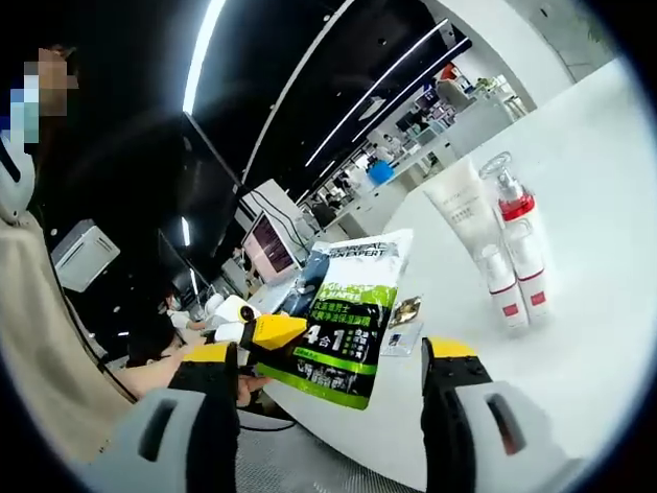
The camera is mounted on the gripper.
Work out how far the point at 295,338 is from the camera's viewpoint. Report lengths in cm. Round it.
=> Roughly 16 cm from the viewpoint.
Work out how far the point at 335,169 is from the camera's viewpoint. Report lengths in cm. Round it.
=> Roughly 531 cm from the viewpoint.
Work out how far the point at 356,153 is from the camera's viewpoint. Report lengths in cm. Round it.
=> Roughly 519 cm from the viewpoint.
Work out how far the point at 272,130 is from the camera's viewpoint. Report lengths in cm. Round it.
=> Roughly 328 cm from the viewpoint.
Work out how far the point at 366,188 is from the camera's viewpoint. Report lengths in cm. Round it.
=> Roughly 301 cm from the viewpoint.
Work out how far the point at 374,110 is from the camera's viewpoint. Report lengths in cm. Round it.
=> Roughly 470 cm from the viewpoint.
